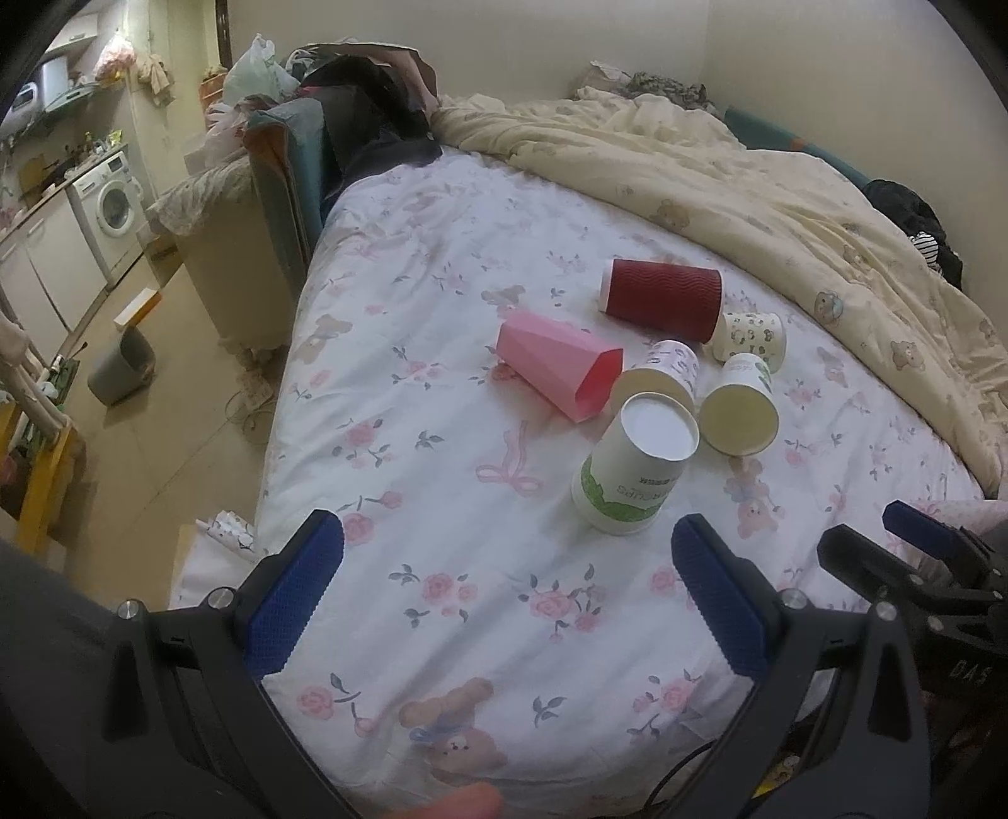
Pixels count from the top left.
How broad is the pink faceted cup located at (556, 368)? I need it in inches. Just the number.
2.3
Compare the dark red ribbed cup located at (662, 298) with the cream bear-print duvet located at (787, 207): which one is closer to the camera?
dark red ribbed cup
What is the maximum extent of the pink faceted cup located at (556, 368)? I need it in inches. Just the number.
4.1
